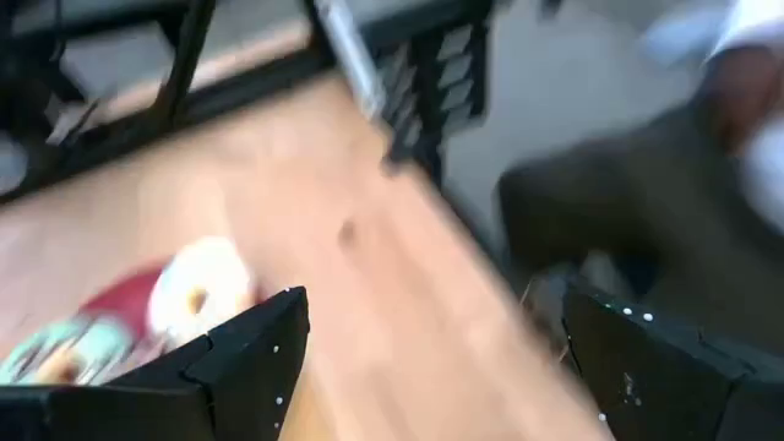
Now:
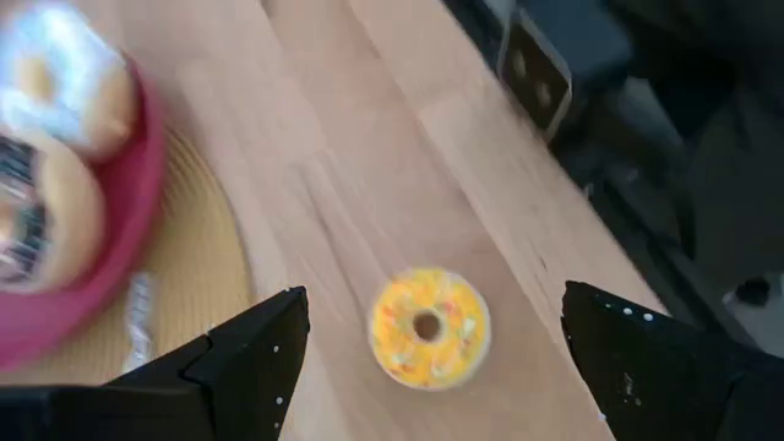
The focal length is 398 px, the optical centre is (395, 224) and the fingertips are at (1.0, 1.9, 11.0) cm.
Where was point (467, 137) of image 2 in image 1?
[499, 357]
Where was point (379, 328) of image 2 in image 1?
out of view
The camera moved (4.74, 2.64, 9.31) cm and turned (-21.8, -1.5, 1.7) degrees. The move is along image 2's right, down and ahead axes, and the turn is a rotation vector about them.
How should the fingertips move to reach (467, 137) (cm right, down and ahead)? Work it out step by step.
In image 1: (499, 357)
Lens distortion: small
With the camera's turn undone = (499, 357) rotated by (21.8, 1.5, -1.7) degrees = (506, 198)
Disparity in y = 198 − 137 = 61 px
Pixels from centre = 198 − 224 = -26 px
Depth = (focal length × move down − pixels from centre × move ahead) / disparity = (398 × 2.64 − (-26) × 9.31) / 61 = (1050.72 − (-242.06)) / 61 = 1292.78 / 61 = 21.2 cm
Right of the camera = (x − centre x) × depth / focal length = (467 − 395) × 21.2 / 398 = 3.8 cm
Down from the camera = (y − centre y) × depth / focal length = (137 − 224) × 21.2 / 398 = -4.6 cm
From the fingertips = (right, down, depth) − fingertips = (3.8, -4.6, 21.2) − (1.0, 1.9, 11.0) = (2.8, -6.5, 10.2) cm
Would closing now pinch that exact spot? no
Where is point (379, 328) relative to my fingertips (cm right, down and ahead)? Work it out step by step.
In image 1: out of view, so can't triangulate
Depth ≈ 17.3 cm
Right of the camera = (x − centre x) × depth / focal length = (379 − 395) × 17.3 / 398 = -0.7 cm
Down from the camera = (y − centre y) × depth / focal length = (328 − 224) × 17.3 / 398 = 4.5 cm
From the fingertips = (right, down, depth) − fingertips = (-0.7, 4.5, 17.3) − (1.0, 1.9, 11.0) = (-1.7, 2.6, 6.3) cm
Would closing now pinch that exact spot? no
